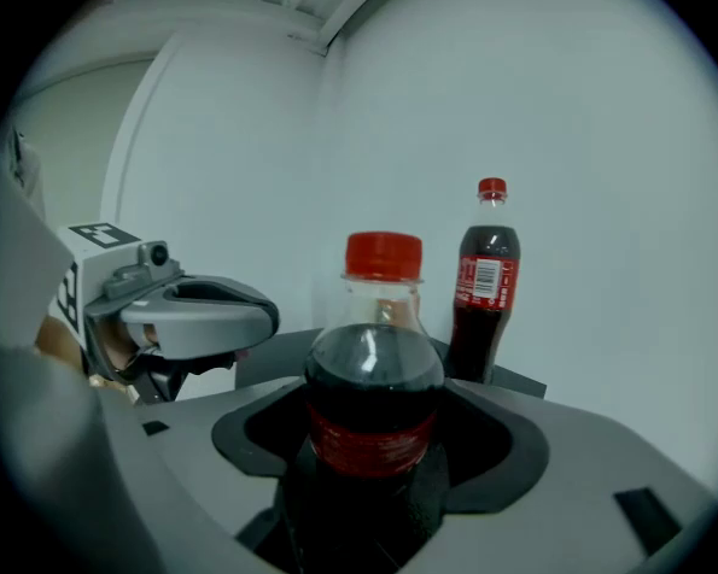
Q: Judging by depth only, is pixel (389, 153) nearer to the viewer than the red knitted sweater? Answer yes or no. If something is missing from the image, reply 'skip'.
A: skip
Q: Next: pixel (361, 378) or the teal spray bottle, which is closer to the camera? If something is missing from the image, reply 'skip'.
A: skip
